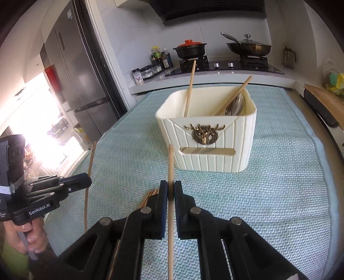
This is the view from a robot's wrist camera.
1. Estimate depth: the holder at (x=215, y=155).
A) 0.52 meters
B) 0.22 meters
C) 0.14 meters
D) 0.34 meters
B
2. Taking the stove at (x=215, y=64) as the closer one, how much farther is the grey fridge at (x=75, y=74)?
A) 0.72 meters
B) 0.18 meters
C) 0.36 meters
B
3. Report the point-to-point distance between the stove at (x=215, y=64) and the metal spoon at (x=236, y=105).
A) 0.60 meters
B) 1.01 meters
A
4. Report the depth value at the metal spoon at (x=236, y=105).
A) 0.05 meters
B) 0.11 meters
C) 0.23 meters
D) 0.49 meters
C
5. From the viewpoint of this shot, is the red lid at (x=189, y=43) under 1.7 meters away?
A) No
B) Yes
B
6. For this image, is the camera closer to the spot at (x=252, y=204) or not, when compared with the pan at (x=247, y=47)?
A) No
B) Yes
B
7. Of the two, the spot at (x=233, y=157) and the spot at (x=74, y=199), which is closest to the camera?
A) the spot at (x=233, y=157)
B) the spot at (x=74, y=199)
A
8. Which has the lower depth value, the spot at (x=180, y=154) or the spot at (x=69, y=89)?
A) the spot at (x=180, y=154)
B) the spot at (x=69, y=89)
A
